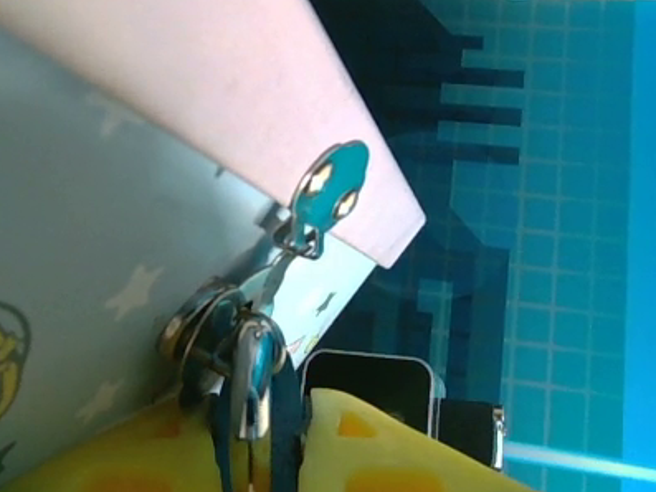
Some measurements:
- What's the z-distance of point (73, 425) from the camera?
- 70 mm
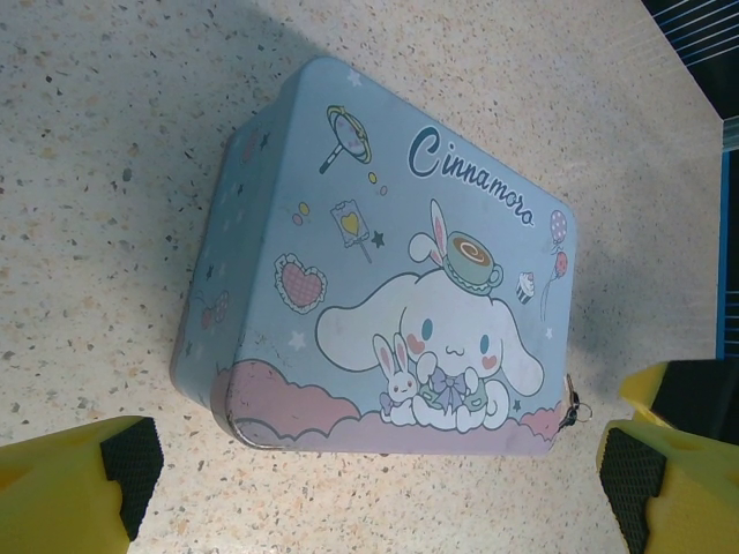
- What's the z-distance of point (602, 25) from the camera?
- 441 mm
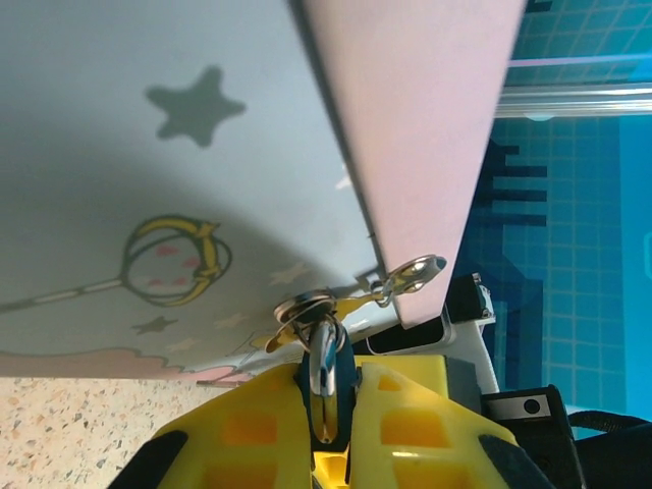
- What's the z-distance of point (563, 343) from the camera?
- 606 mm
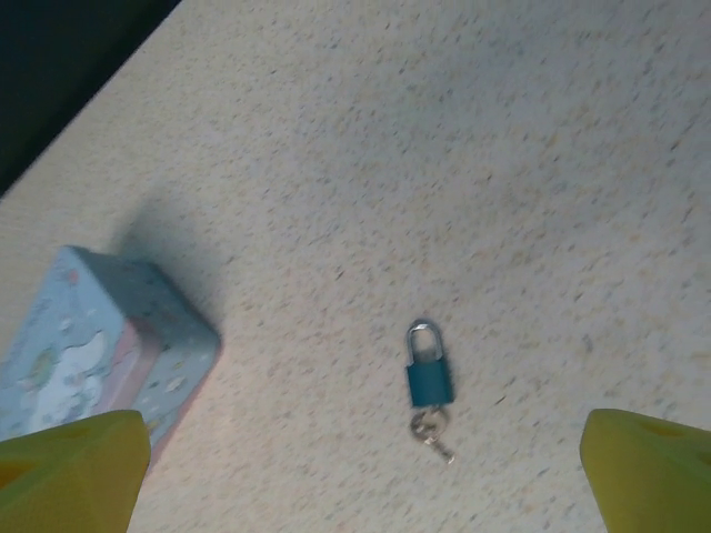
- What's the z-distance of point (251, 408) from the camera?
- 313 mm
